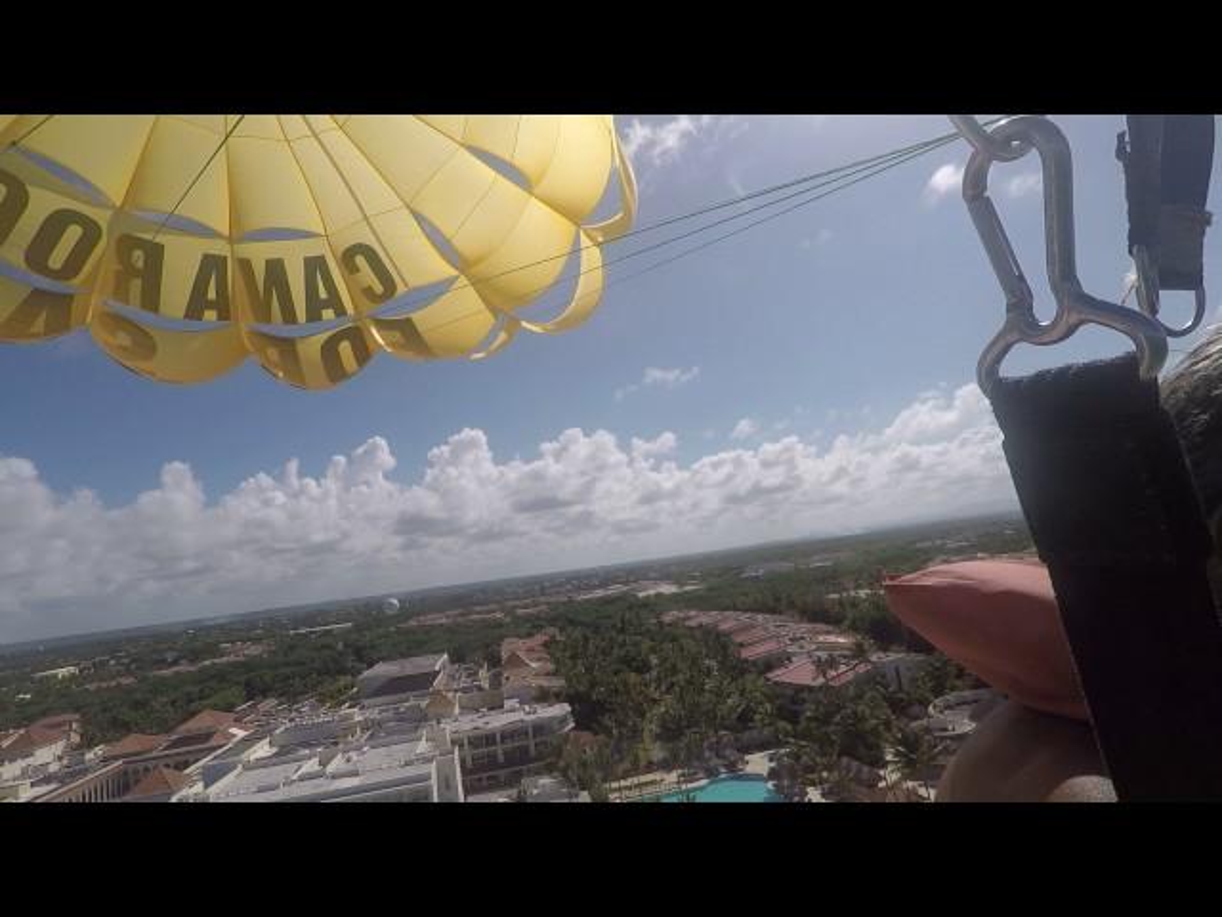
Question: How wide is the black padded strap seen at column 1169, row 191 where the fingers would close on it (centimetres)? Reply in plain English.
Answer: A gripper closing on the black padded strap seen at column 1169, row 191 needs an opening of about 5.2 cm.

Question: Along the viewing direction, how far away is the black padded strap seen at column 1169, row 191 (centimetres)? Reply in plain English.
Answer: The distance between the lens and the black padded strap seen at column 1169, row 191 is 48.2 cm.

